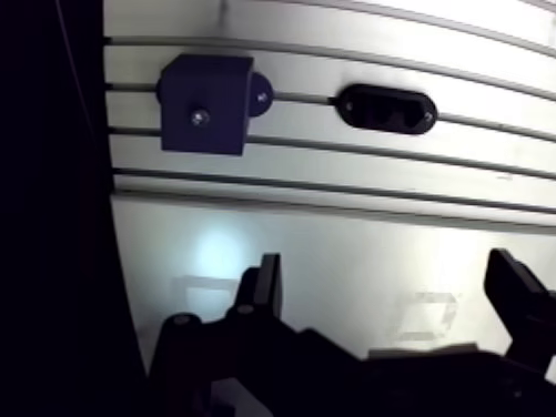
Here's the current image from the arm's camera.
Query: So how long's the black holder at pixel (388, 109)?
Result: 4.3 in
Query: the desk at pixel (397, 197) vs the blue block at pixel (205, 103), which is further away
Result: the desk
